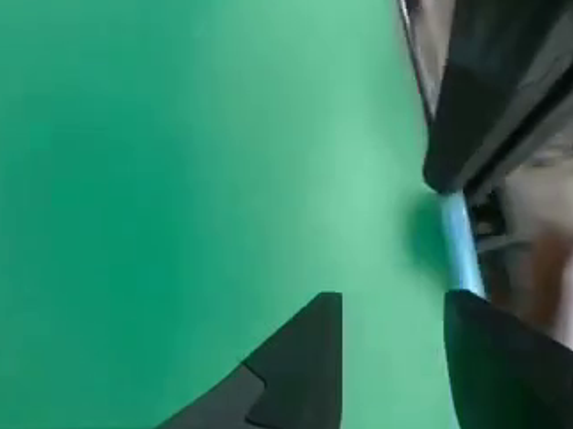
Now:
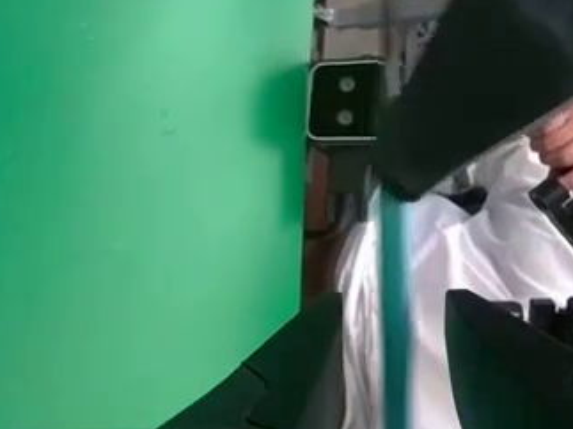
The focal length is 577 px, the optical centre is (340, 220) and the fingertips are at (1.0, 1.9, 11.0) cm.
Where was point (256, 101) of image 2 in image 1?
[401, 229]
